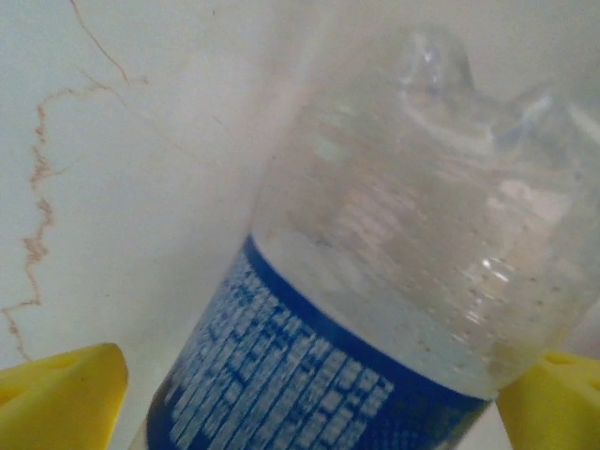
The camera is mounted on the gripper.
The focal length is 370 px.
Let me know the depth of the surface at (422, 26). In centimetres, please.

10.4 centimeters

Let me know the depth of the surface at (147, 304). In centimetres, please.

10.8 centimeters

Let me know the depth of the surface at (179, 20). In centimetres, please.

10.1 centimeters

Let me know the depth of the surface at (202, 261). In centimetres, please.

10.7 centimeters

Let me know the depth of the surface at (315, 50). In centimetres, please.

10.3 centimeters

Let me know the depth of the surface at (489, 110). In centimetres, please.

10.6 centimeters

